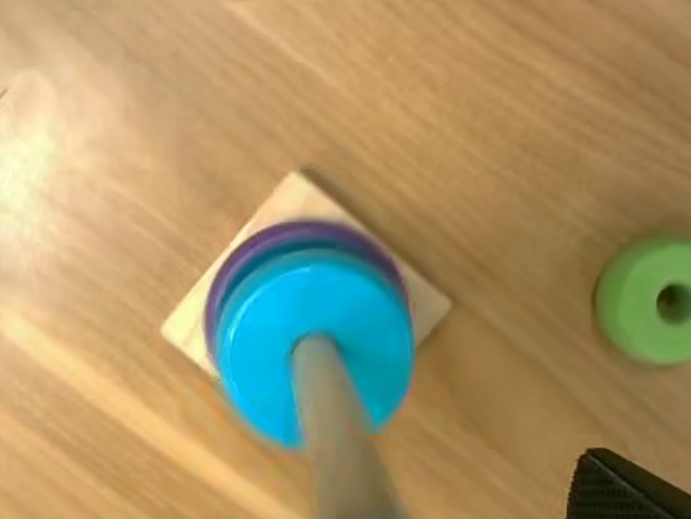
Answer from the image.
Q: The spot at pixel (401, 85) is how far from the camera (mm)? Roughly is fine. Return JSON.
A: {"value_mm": 270}
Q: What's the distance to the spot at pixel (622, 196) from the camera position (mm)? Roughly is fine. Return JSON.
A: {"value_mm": 288}
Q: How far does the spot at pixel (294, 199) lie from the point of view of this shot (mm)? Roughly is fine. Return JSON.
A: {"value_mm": 251}
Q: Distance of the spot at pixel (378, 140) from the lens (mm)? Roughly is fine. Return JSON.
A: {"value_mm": 272}
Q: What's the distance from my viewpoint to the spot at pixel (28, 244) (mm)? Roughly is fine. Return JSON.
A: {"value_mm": 257}
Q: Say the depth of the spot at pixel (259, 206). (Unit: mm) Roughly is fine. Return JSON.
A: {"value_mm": 268}
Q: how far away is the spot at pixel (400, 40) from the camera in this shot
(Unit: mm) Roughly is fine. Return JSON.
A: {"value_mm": 268}
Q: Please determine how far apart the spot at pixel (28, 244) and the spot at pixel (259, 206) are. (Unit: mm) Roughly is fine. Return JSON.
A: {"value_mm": 98}
